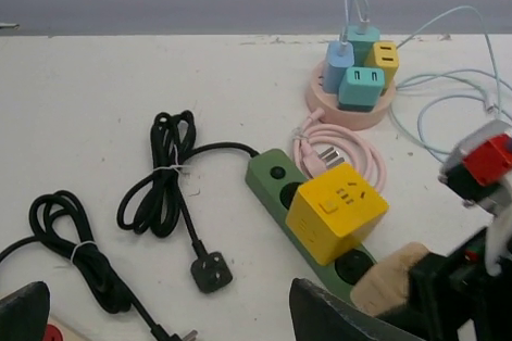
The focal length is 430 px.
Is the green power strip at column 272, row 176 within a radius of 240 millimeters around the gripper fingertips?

No

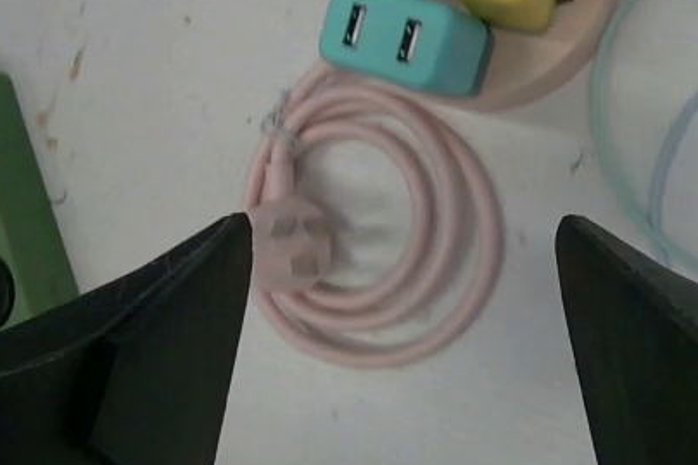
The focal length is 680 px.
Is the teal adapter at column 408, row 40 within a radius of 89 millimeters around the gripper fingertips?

Yes

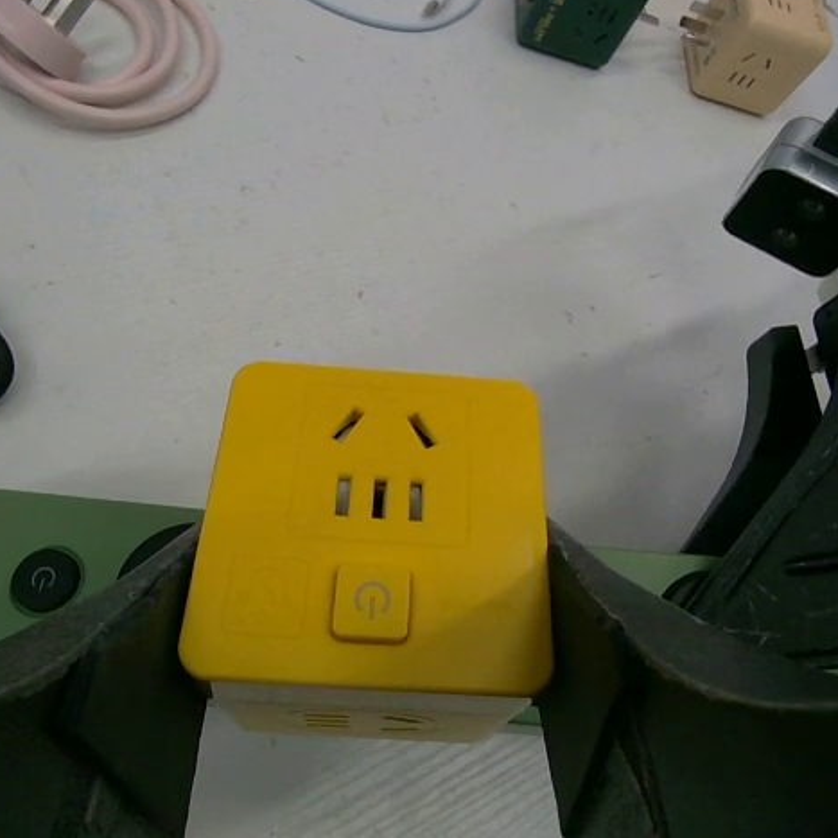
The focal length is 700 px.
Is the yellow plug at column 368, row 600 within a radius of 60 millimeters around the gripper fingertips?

Yes

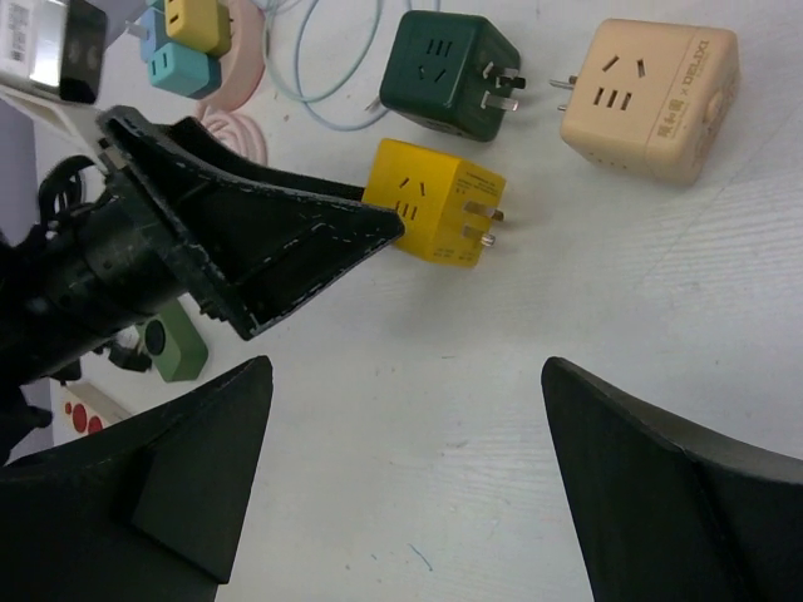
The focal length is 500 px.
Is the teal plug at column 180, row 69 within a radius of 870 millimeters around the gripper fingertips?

Yes

